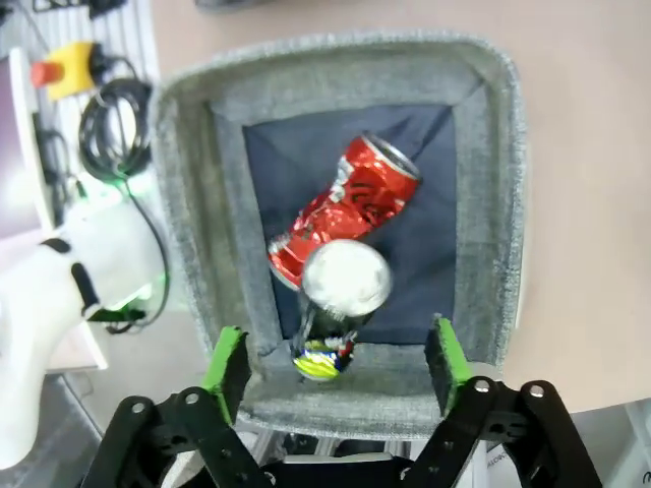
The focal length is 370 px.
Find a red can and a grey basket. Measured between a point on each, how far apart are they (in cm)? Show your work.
Red can: at (376, 182), depth: about 24.0 cm
Grey basket: at (382, 399), depth: about 30.4 cm
Offset in the image plane: about 17.5 cm
Depth offset = 30.4 - 24.0 = 6.4 cm
Straight-line distance = sqrt(offset in the image plane^2 + depth offset^2) = sqrt(17.5^2 + 6.4^2) = 18.6 cm
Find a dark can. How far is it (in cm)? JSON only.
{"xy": [347, 275], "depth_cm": 22.9}
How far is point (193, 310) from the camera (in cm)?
26.6
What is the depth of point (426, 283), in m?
0.297
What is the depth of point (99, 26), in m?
0.413
